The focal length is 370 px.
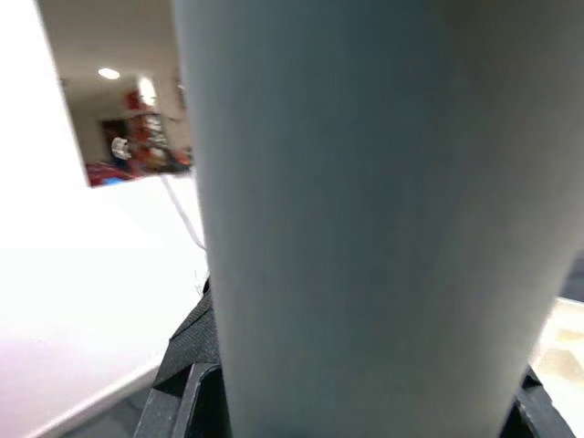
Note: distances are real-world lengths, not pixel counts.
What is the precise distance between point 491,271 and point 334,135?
0.03 meters

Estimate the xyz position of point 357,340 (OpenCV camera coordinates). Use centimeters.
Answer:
(0.9, 1.7, 5.0)

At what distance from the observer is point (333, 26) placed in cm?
3.5

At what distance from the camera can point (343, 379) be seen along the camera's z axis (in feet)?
0.18

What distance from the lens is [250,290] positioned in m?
0.05

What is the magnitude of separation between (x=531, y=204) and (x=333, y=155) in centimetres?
2.3

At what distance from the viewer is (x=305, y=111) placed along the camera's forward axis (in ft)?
0.13

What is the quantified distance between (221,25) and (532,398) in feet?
0.25

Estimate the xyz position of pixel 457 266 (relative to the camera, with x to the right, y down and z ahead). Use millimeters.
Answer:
(19, 6, 43)

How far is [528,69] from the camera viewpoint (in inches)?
1.43

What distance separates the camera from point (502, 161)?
0.04 metres

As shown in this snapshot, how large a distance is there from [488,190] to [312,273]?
0.88 inches

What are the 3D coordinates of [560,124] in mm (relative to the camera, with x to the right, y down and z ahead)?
(28, -10, 38)

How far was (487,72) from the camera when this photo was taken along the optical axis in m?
0.04

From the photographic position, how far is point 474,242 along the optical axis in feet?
0.14

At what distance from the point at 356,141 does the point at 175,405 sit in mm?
53

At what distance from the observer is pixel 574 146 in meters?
0.04
